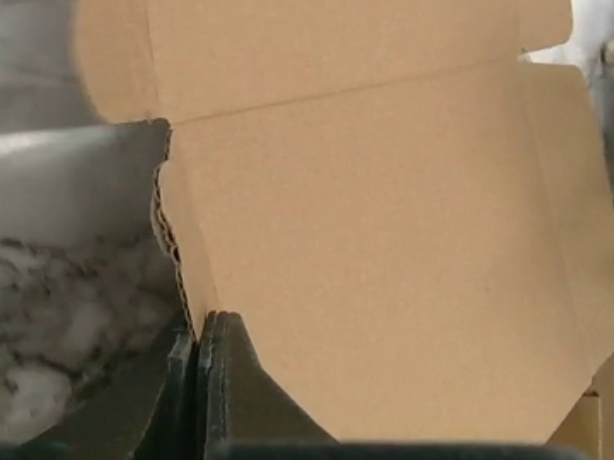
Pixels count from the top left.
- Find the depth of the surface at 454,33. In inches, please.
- The camera is 11.8 in from the surface at 454,33.
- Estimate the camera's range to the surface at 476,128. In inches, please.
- Roughly 12.2 in.
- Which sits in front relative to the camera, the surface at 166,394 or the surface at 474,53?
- That would be the surface at 166,394.
